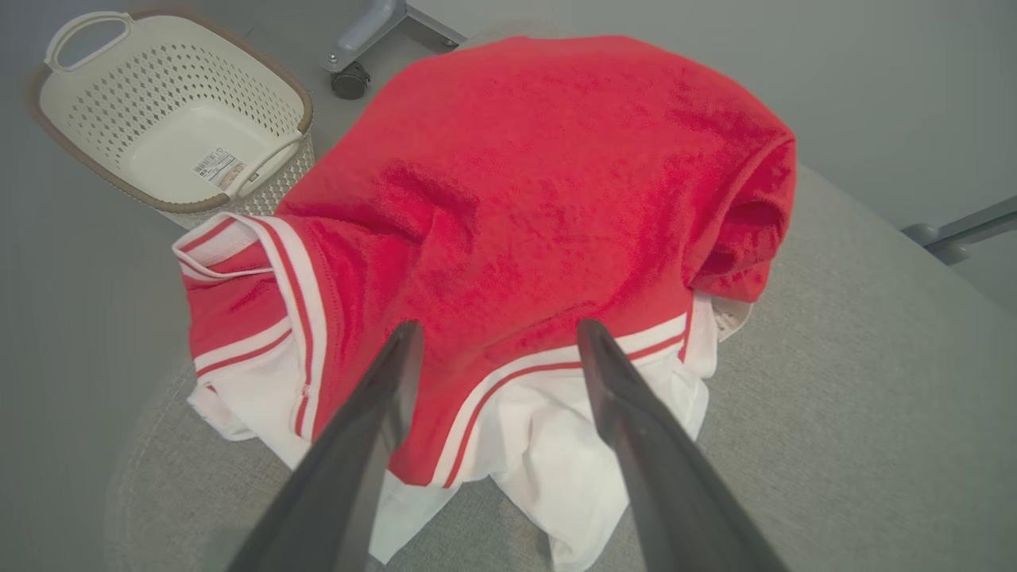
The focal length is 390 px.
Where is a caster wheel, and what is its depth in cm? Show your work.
Pixel: (349, 80)
Edges: (334, 91), (368, 74)
Size in pixels = √((368 − 334)² + (91 − 74)²) = 38 px
Real size ≈ 6.6 cm
Depth = focal length × real size ÷ size in pixels = 390 × 6.6 ÷ 38 = 67.7 cm
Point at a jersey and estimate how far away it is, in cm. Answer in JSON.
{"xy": [516, 198], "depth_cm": 14.7}
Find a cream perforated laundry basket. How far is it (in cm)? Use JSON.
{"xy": [112, 104], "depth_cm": 51.1}
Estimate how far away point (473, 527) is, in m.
0.184
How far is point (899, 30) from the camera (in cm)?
40.9
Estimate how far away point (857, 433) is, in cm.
23.7
